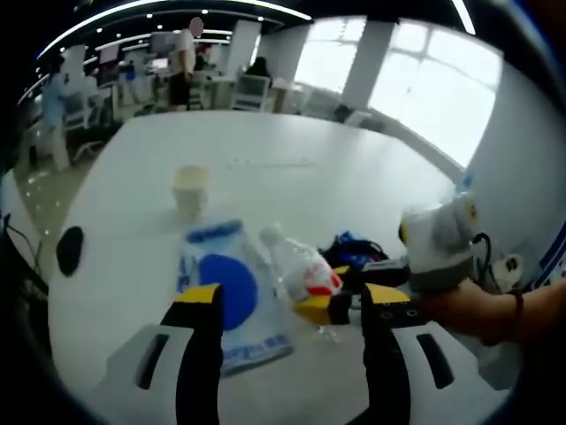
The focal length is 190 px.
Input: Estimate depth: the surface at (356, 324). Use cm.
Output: The distance between the lens and the surface at (356, 324) is 23.3 cm.
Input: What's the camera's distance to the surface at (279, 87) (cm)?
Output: The surface at (279, 87) sits 274.3 cm from the camera.
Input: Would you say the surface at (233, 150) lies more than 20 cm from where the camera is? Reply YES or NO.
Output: YES
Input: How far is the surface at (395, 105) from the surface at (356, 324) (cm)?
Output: distance from the surface at (395, 105) to the surface at (356, 324) is roughly 276.7 cm
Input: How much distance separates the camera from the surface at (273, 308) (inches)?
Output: Looking through the camera, the surface at (273, 308) is about 8.9 in away.
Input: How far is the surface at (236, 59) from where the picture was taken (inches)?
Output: Along the camera's viewing axis, the surface at (236, 59) is 146.8 in out.
